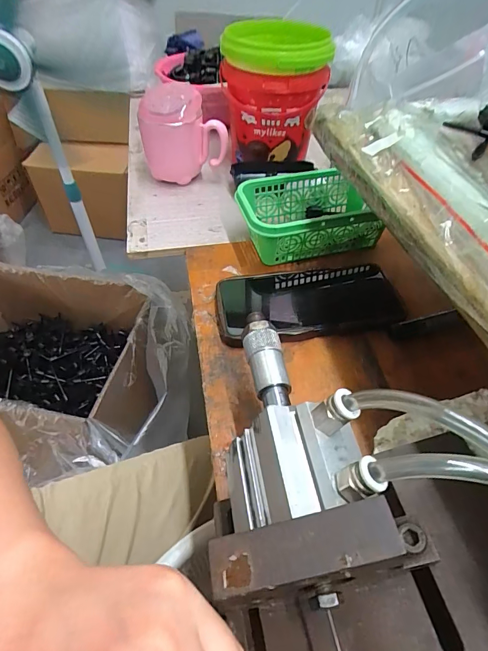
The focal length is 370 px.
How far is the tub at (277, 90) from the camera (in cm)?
48.9
